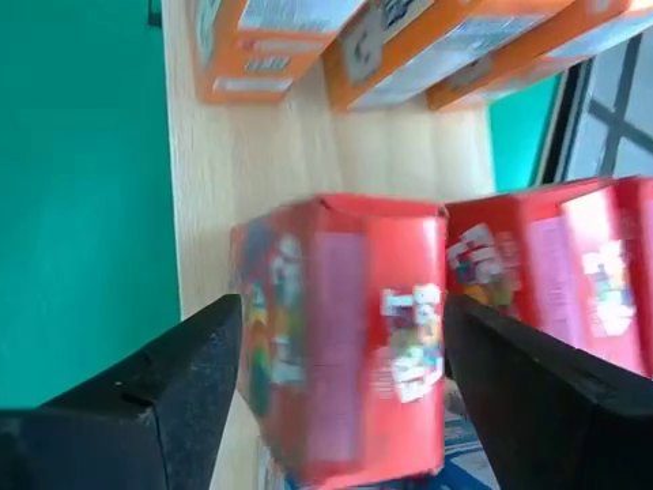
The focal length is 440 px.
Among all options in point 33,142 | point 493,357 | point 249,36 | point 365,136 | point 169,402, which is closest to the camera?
point 169,402

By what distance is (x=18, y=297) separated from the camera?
30.5 cm

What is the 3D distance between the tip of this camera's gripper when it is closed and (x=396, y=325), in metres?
0.01

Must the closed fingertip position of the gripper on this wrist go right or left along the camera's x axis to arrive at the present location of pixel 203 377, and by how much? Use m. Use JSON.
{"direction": "left", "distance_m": 0.028}

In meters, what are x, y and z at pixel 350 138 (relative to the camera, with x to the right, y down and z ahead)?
(0.013, -0.060, 0.248)

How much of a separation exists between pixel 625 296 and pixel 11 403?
36.6cm

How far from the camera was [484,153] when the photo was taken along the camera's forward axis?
0.28m

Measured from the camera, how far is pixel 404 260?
0.363ft

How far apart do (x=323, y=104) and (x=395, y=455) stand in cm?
18.6

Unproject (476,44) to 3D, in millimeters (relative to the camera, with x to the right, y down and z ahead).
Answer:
(59, -79, 176)

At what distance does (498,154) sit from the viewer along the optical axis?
47.9 cm

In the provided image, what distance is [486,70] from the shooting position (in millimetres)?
223

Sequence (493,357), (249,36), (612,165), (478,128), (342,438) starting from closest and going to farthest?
1. (493,357)
2. (342,438)
3. (249,36)
4. (478,128)
5. (612,165)

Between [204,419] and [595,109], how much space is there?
6.633 feet

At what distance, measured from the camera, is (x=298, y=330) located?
0.11 meters

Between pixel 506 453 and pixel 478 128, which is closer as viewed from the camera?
pixel 506 453

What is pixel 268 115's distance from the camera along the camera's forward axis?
23.1 cm

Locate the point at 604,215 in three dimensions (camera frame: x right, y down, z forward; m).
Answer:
(0.089, -0.009, 0.144)

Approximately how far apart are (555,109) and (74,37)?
490 millimetres

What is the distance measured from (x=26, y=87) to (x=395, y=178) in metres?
0.28

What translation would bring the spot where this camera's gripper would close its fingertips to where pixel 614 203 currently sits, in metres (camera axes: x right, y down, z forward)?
(0.089, -0.032, 0.040)

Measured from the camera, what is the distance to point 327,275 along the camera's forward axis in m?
0.11

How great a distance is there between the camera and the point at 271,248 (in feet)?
0.44

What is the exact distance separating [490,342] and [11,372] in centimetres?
34.0

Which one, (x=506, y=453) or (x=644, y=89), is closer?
(x=506, y=453)

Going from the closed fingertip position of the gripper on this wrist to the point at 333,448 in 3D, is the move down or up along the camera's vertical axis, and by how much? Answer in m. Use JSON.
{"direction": "down", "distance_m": 0.030}

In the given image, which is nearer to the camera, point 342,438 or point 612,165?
point 342,438
